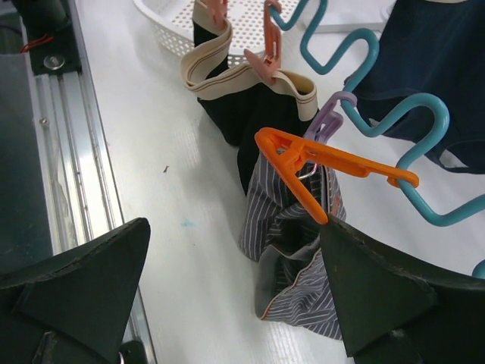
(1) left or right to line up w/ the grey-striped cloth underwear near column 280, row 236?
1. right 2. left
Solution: 1
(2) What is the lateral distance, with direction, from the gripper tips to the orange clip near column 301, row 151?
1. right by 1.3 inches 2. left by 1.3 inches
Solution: 1
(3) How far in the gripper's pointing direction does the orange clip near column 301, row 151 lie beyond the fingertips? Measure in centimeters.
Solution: 2.3 centimeters.
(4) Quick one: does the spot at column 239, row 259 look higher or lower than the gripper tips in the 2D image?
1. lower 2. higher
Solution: 1
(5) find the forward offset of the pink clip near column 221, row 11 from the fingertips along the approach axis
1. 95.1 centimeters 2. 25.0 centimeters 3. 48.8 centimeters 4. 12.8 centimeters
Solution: 2
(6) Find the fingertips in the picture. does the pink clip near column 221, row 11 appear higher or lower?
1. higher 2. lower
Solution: 1
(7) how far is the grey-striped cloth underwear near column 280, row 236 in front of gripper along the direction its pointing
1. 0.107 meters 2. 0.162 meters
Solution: 1
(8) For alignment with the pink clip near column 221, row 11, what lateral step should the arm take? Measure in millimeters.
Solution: Left by 16 millimeters.
